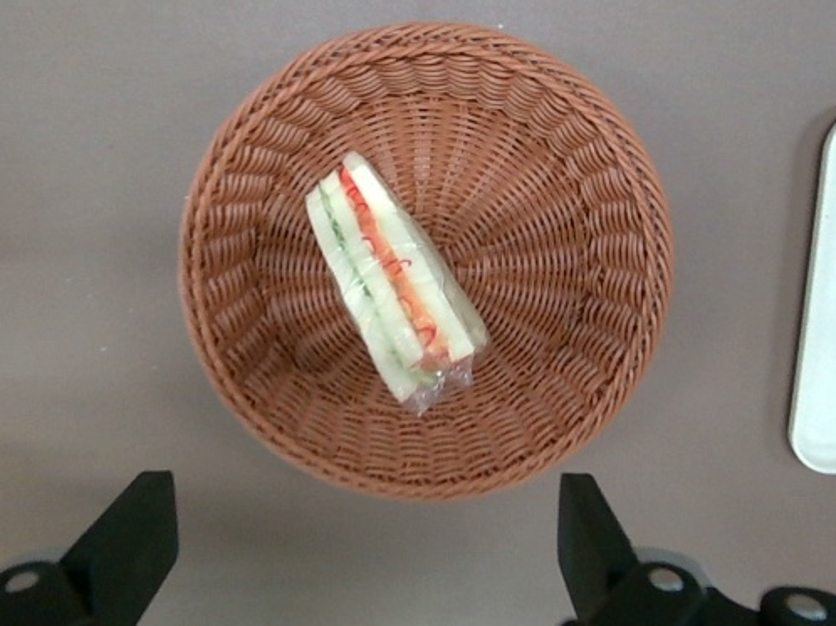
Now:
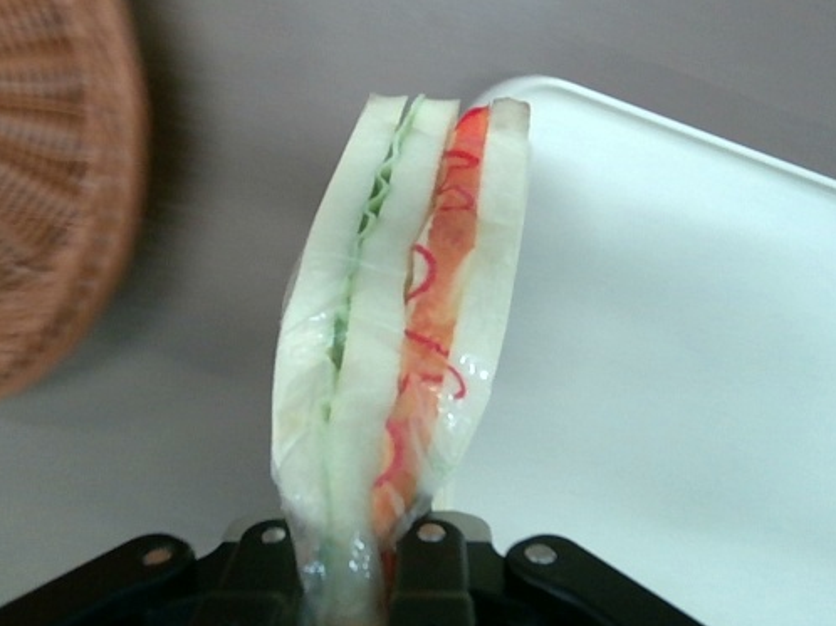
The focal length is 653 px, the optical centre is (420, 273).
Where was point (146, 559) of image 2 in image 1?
on the gripper
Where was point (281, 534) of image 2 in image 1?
on the gripper
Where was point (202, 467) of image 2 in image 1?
[683, 450]
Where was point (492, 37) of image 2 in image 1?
[821, 87]
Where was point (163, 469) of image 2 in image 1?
[656, 463]
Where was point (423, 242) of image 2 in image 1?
out of view
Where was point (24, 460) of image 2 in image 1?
[553, 495]
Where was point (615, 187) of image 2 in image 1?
out of view
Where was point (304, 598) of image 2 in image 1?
on the gripper
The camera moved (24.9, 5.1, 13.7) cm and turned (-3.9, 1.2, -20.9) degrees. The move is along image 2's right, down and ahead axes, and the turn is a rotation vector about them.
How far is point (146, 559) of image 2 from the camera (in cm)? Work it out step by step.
Match in image 1: it moves with the camera, so can't triangulate
Estimated depth ≈ 10.6 cm
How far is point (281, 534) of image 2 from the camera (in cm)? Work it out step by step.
Match in image 1: it moves with the camera, so can't triangulate
Estimated depth ≈ 11.6 cm
